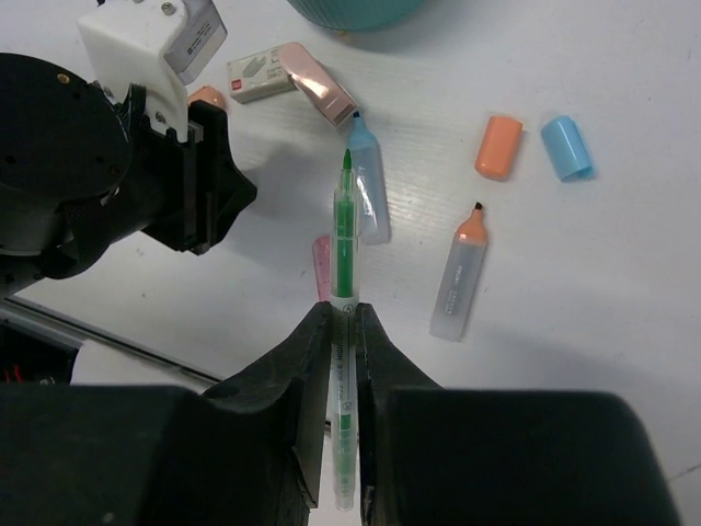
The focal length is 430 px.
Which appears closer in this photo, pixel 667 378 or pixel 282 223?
pixel 667 378

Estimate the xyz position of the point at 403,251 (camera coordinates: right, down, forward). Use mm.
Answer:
(34, -6, 333)

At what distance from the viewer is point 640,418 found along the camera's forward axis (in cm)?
29.1

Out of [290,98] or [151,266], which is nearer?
[290,98]

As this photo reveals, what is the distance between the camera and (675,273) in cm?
28.5

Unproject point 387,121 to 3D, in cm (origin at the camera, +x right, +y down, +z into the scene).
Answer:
(2.1, -10.8, 33.6)

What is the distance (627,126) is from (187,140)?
285 mm

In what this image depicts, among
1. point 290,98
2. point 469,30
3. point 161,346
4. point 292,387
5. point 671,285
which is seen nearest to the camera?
point 292,387

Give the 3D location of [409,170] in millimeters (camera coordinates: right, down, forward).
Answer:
(38, -69, 331)

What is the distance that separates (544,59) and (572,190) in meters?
0.096

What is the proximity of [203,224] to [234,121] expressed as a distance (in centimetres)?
13.2

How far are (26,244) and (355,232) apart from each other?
14.0cm

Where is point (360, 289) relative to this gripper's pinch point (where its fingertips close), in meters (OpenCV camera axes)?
(0.006, 0.005, 0.192)

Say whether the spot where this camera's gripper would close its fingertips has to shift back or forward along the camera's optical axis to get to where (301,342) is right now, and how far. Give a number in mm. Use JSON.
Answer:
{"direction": "back", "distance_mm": 43}

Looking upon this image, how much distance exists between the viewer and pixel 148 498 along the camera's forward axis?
32 mm

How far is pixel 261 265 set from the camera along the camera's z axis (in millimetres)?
364

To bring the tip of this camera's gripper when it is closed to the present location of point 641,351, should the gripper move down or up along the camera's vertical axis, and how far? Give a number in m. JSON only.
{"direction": "down", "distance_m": 0.043}

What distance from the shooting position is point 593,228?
29.8 centimetres

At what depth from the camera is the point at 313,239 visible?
35.2cm

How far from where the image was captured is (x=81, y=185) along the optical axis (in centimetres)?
15.6

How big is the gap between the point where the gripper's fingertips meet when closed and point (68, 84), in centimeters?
13.4

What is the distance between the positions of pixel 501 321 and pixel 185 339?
27.1cm

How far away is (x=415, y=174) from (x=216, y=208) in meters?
0.149

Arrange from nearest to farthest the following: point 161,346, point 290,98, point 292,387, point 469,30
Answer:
point 292,387
point 469,30
point 290,98
point 161,346

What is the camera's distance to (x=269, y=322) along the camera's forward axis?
36.3 cm

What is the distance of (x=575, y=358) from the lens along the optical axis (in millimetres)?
301

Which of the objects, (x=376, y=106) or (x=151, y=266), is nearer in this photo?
(x=376, y=106)
